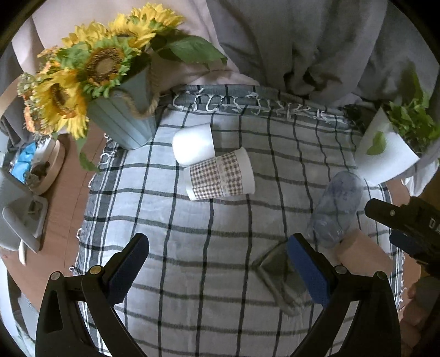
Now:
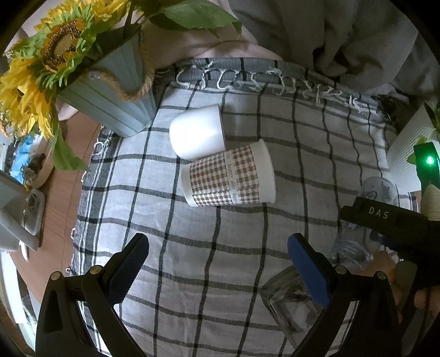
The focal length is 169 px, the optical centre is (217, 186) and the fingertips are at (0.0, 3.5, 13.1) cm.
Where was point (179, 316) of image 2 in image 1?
[182, 298]
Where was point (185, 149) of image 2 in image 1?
[185, 156]
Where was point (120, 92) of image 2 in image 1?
[134, 110]
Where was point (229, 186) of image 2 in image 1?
[220, 180]
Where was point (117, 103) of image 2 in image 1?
[129, 119]
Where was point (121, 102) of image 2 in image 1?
[133, 119]
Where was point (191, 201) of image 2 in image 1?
[191, 194]
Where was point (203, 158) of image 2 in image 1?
[199, 162]
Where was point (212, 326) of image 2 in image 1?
[213, 306]
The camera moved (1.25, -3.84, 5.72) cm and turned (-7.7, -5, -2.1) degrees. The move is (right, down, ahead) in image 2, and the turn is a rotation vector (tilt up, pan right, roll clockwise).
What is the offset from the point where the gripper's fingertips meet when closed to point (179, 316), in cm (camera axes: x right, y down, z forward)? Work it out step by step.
Match in image 1: (182, 298)
Lens distortion: too large to triangulate
Estimated depth: about 17.0 cm
Right of the camera: about -5.0 cm
Down from the camera: about 17.1 cm
Offset = (right, down, depth) - fingertips = (-5.0, 17.1, 17.0) - (0.0, 3.5, 13.1) = (-5.0, 13.6, 3.9) cm
Between the fingers? no
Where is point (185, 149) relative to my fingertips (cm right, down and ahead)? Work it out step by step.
Match in image 1: (185, 156)
Lens distortion: small
Corrected for the turn = (185, 156) rotated by (7.7, 5, 2.1) degrees = (201, 131)
Parallax in y = 131 - 149 = -18 px
Pixels from centre = 131 - 186 = -55 px
Depth = (focal length * move down - pixels from centre * move ahead) / parallax = (169 * (-3.84) - (-55) * 5.72) / (-18) = (-648.96 - (-314.6)) / (-18) = -334.36 / (-18) = 18.6 cm
Right of the camera: about -3.7 cm
Down from the camera: about -4.2 cm
Offset = (right, down, depth) - fingertips = (-3.7, -4.2, 18.6) - (0.0, 3.5, 13.1) = (-3.7, -7.7, 5.5) cm
Between the fingers? no
